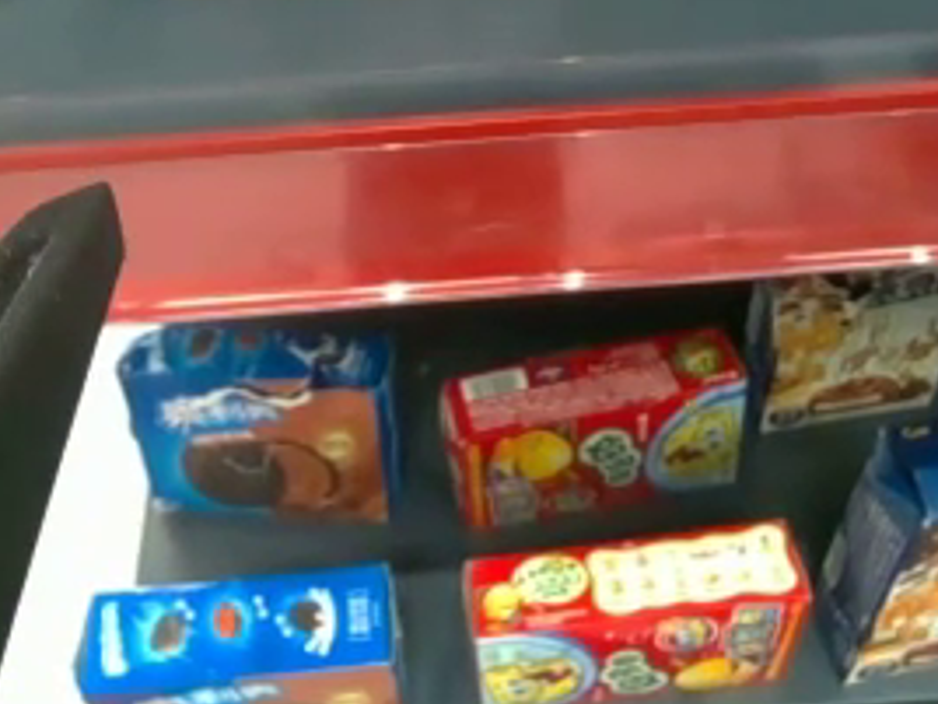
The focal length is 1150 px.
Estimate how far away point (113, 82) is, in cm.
23.8
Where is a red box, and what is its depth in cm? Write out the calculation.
Location: (586, 429)
Edge pixels: (448, 454), (744, 402)
Size in pixels = √((744 - 448)² + (454 - 402)²) = 301 px
Real size ≈ 14.6 cm
Distance from the camera = focal length × real size / size in pixels = 1150 × 14.6 / 301 = 55.8 cm
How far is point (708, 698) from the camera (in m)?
0.52
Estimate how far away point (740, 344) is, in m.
0.58
